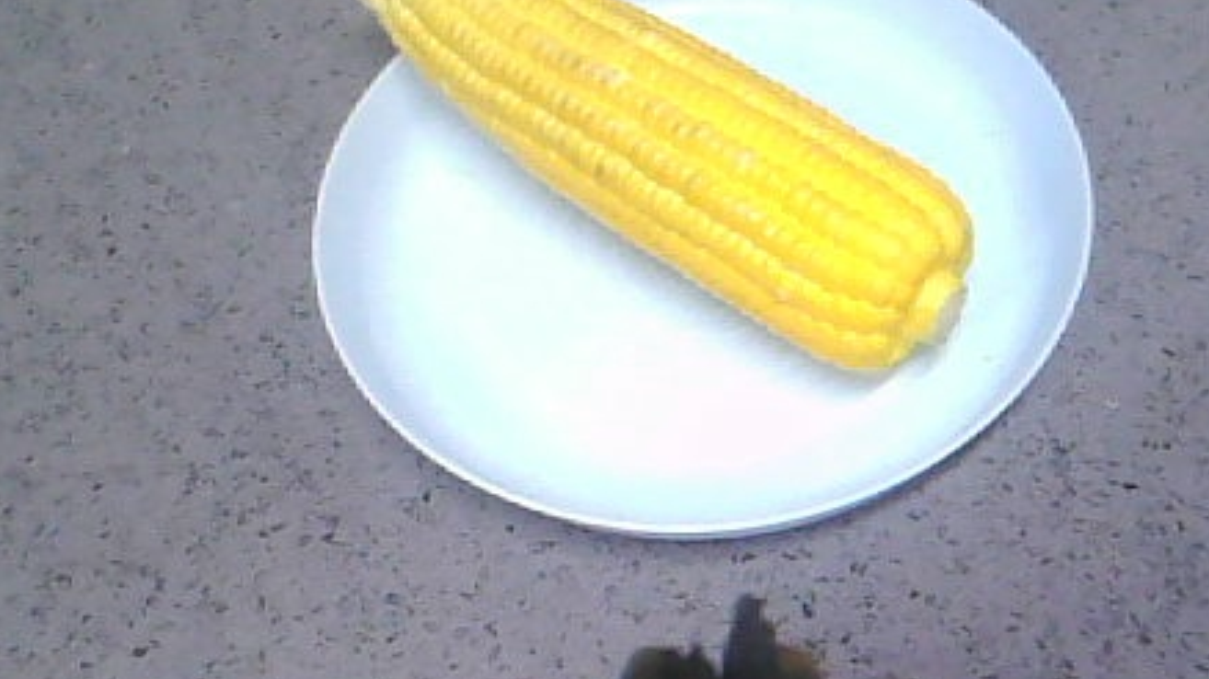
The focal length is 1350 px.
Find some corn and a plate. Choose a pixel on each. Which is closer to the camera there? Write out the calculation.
Corn: at (818, 230), depth: about 27.9 cm
Plate: at (572, 376), depth: about 31.6 cm
Compare the depths: 27.9 < 31.6
Closer: corn
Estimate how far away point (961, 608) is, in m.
0.284
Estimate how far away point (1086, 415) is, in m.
0.307
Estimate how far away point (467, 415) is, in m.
0.307
